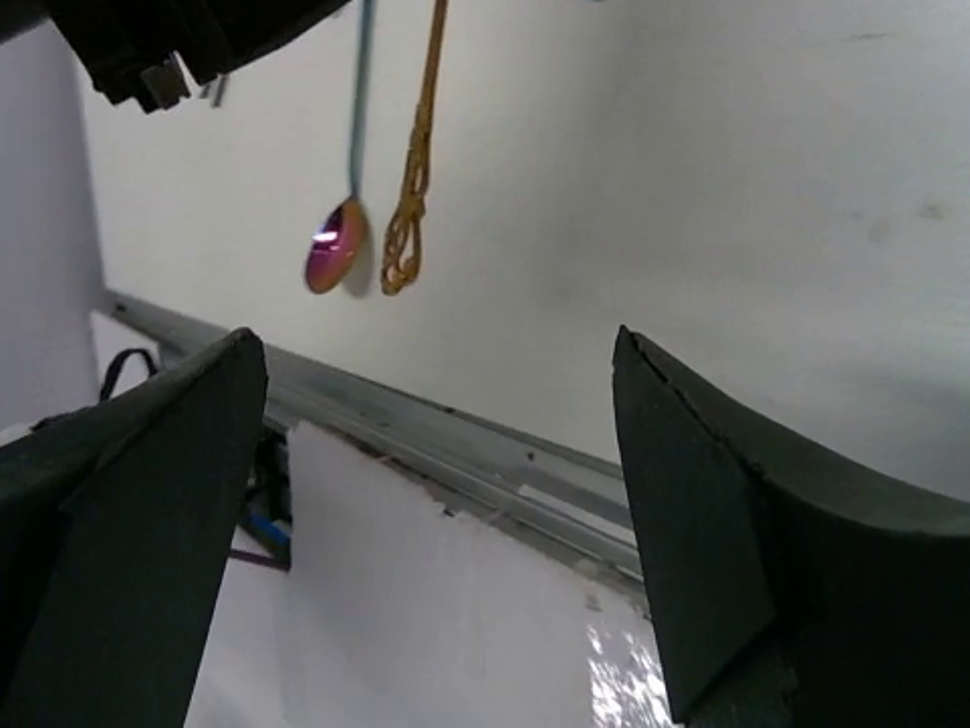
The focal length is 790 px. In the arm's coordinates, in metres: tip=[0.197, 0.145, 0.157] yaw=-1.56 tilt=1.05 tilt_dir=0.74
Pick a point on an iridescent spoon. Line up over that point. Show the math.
Iridescent spoon: pixel (335, 245)
Spot straight below the gripper: (813, 255)
Error right in the image ≈ -0.247 m
Error up in the image ≈ -0.028 m
Image right, in the arm's axes = (cos(yaw), sin(yaw)) = (cos(-1.56), sin(-1.56)) = (0.011, -1.000)
Image up, in the arm's axes = (-sin(yaw), cos(yaw)) = (1.000, 0.011)
Move = error right × image right + error up × image up = -0.247 × (0.011, -1.000) + (-0.028) × (1.000, 0.011) = (-0.031, 0.247) m
Target = tip + move = (0.197, 0.145) + (-0.031, 0.247) = (0.166, 0.392) m
Length of the move = √((-0.031)² + 0.247²) = 0.249 m
Lined up before moving (within 0.02 m)? 0.249 ≥ 0.02, so no
